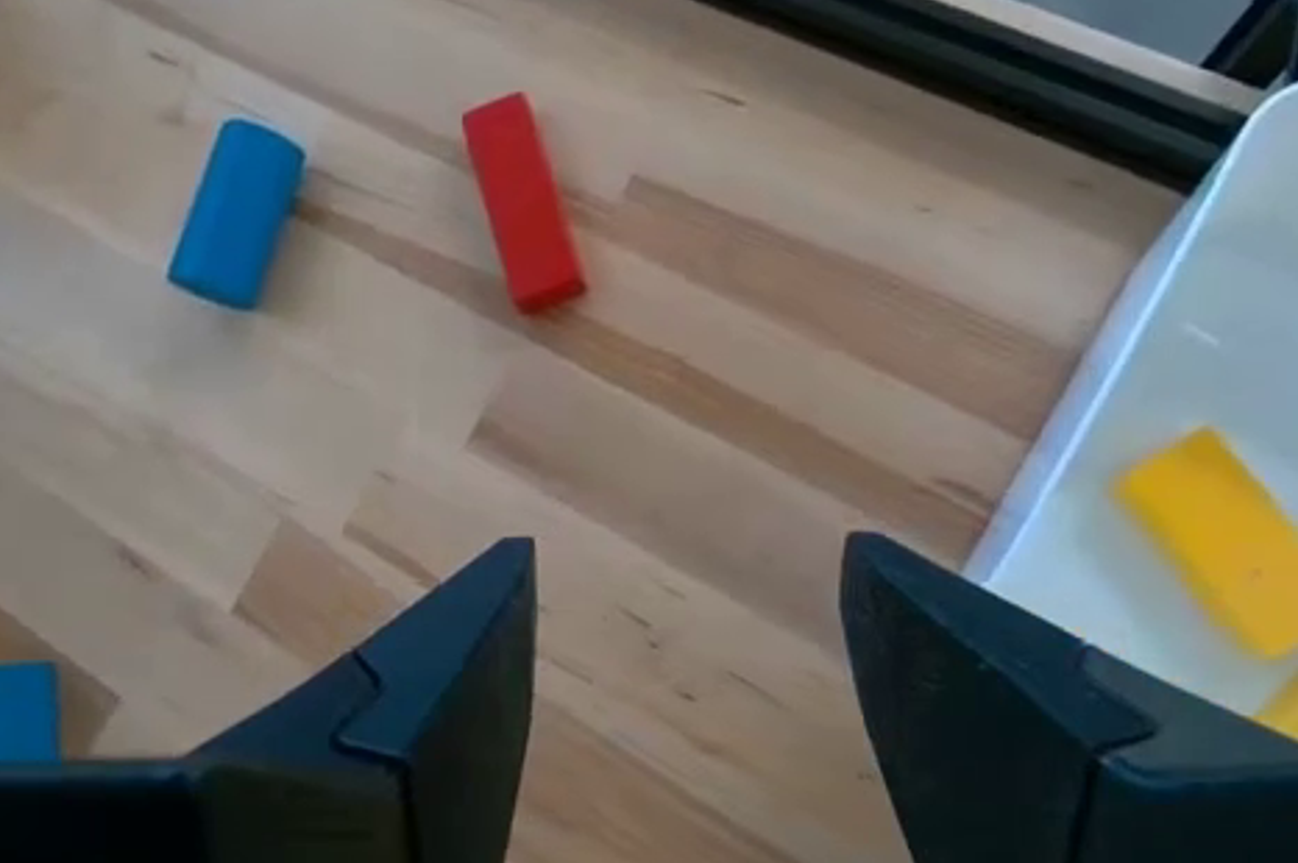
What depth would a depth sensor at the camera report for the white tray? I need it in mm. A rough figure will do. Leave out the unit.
278

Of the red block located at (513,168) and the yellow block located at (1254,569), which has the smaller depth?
yellow block

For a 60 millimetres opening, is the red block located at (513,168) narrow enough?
Yep.

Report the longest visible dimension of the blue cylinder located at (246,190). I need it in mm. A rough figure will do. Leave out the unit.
66

